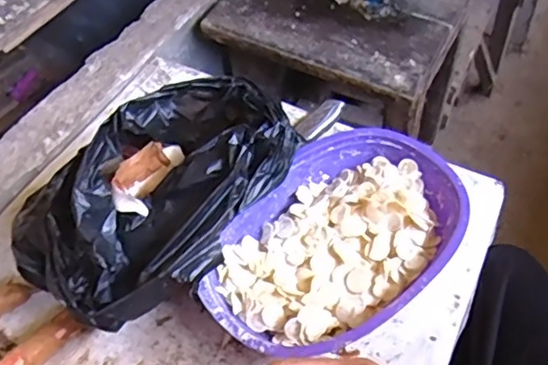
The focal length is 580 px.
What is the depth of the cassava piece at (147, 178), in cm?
65.0
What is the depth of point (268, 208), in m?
0.61
